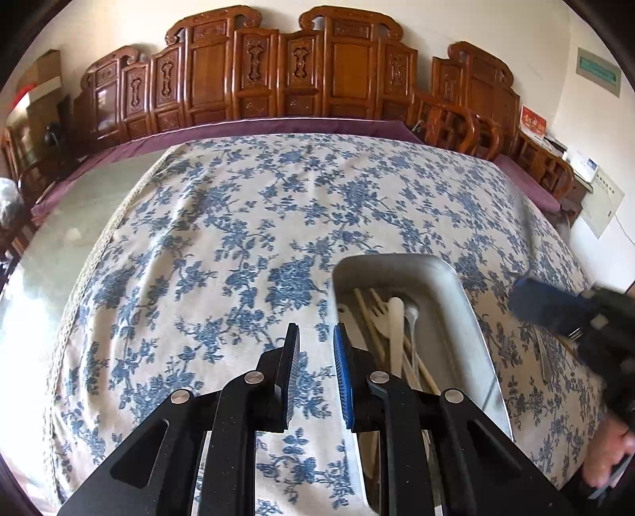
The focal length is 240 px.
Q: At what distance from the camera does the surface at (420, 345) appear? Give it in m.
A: 0.22 m
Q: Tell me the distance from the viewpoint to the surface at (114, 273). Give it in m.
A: 0.24 m
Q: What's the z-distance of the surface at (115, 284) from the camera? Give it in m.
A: 0.23 m
